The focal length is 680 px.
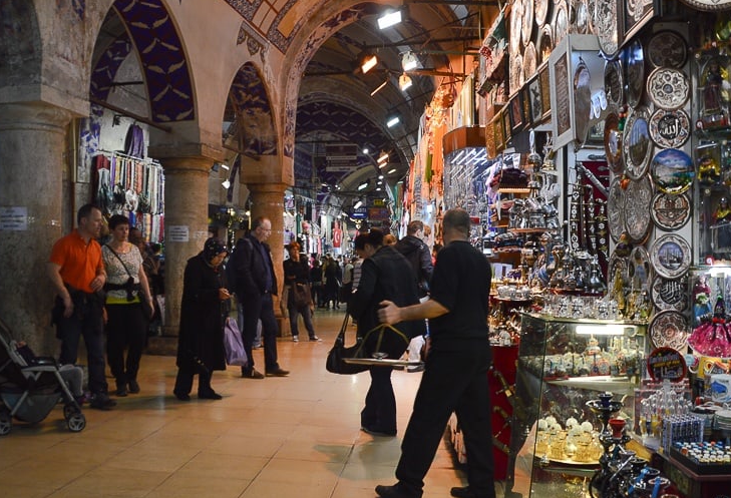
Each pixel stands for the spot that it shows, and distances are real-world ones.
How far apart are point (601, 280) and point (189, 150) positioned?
6158 mm

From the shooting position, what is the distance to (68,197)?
32.7ft

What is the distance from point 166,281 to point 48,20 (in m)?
4.05

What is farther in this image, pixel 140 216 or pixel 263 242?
pixel 140 216

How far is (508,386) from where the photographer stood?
12.7ft

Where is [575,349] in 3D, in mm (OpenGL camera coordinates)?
(892, -427, -2852)

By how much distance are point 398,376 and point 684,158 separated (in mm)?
4667

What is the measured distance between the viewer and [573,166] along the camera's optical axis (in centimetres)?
529

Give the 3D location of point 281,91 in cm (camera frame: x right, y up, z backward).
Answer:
(-150, 281, -1209)

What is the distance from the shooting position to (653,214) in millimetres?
3506

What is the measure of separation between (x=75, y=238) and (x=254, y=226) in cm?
209

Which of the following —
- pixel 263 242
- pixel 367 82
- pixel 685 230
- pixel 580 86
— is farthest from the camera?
pixel 367 82

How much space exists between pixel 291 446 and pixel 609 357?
7.86 feet

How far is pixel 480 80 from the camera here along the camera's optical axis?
9228 millimetres

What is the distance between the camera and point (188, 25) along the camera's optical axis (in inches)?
327

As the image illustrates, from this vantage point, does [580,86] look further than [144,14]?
No

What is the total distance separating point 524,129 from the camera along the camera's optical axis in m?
5.97

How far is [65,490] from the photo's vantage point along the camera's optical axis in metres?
3.54

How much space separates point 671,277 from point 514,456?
4.06 ft

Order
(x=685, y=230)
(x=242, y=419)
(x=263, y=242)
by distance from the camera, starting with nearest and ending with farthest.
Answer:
(x=685, y=230) < (x=242, y=419) < (x=263, y=242)

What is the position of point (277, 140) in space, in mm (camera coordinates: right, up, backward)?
(-1540, 1894, -11843)

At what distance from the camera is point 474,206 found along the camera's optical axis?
27.3 feet
